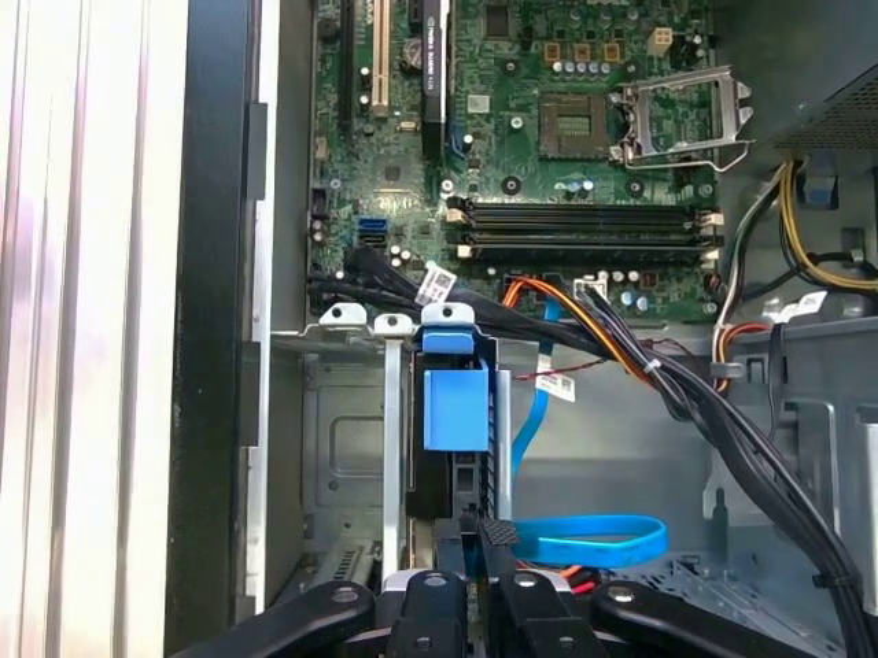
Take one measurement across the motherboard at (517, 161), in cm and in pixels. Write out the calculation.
Actual size ~ 22.2 cm
Endpoints: (313, 161), (686, 161)
Size in the image = 686 - 313 = 373 px
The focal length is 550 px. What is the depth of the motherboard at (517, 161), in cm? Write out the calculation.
Depth = focal length * actual size / size in the image = 550 * 22.2 / 373 = 32.7 cm
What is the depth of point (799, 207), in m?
0.337
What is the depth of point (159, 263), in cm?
33.8
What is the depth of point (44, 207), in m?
0.340
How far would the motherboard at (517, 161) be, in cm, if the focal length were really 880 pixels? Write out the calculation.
Depth = focal length * actual size / size in the image = 880 * 22.2 / 373 = 52.4 cm
